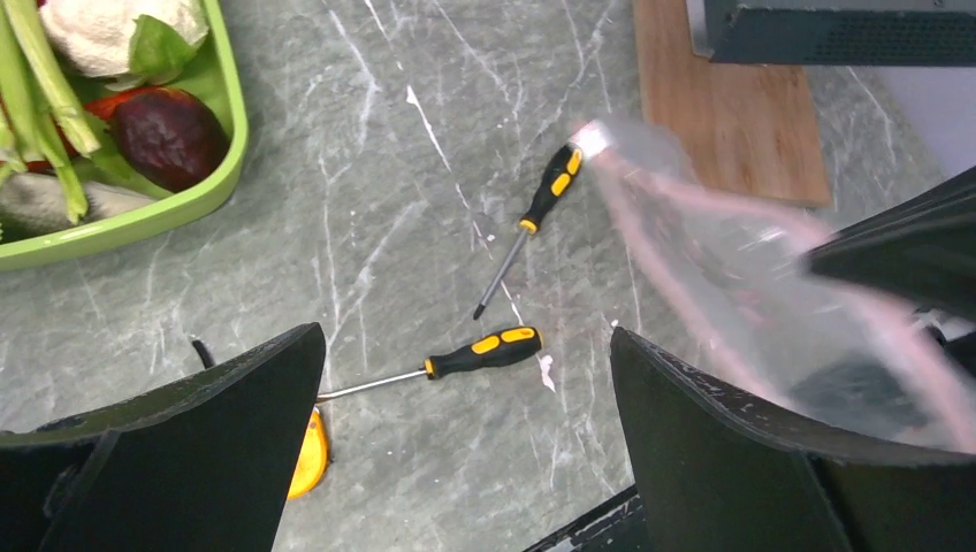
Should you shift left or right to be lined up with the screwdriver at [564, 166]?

Right, judging by the image.

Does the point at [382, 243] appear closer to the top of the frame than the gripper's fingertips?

Yes.

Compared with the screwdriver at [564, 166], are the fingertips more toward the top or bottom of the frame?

The fingertips are nearer the bottom of the frame than the screwdriver at [564, 166].

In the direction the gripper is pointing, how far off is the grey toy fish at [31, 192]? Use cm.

17.2 cm more.

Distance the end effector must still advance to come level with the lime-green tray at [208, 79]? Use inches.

It's 13.1 in.

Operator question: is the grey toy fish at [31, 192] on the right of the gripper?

no

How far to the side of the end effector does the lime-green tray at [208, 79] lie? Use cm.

Around 24.5 cm to the left.

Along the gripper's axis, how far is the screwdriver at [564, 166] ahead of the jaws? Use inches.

11.9 in ahead.

